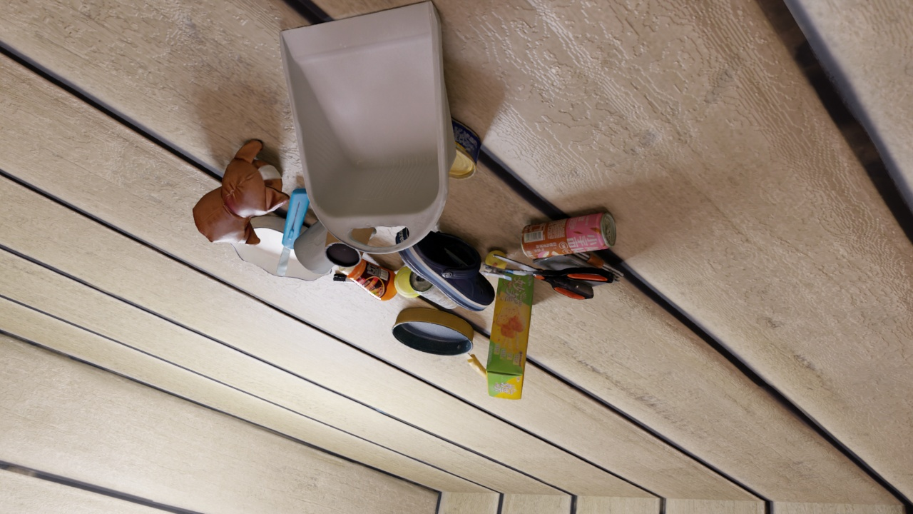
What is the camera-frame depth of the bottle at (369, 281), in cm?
131.5
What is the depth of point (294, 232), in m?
1.19
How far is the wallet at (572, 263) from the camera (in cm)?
115.7
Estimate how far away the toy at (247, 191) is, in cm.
109.6
